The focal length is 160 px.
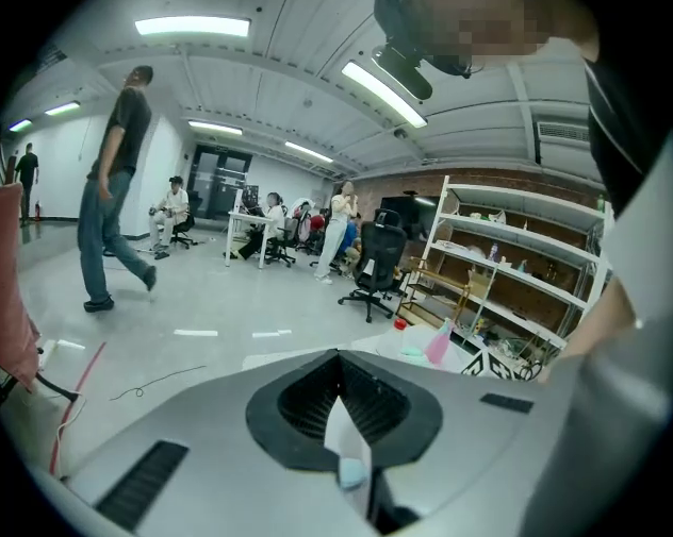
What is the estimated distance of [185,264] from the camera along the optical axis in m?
1.664

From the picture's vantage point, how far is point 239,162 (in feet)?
12.453

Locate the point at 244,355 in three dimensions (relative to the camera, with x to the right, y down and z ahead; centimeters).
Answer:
(-55.9, 53.0, 82.4)

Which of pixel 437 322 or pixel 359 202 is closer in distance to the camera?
pixel 437 322

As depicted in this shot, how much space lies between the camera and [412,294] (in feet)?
6.864

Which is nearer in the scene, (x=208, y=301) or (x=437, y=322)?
(x=208, y=301)

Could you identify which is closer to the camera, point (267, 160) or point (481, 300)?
point (481, 300)

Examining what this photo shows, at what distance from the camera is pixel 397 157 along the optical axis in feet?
10.527

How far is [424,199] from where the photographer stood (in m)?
2.219

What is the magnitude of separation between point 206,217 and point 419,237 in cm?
544.7

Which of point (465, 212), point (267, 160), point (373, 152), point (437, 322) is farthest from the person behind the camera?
point (267, 160)

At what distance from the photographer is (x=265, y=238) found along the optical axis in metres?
2.171

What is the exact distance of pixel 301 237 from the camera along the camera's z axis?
2.783 metres

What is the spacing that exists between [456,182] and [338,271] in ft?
9.021

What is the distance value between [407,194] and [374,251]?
5.374 ft

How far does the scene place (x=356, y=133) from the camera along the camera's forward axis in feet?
8.864

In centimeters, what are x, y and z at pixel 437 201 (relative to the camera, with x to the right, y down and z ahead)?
(147.1, -98.8, 205.1)

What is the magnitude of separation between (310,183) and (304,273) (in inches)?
137.25

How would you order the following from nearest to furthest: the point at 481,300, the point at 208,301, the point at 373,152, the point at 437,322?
the point at 208,301 < the point at 481,300 < the point at 437,322 < the point at 373,152

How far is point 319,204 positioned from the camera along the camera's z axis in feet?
16.607

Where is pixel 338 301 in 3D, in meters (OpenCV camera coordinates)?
(0.019, 0.397, 1.898)

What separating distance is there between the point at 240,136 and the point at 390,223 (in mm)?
4448

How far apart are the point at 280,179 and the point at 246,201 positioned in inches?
115.25
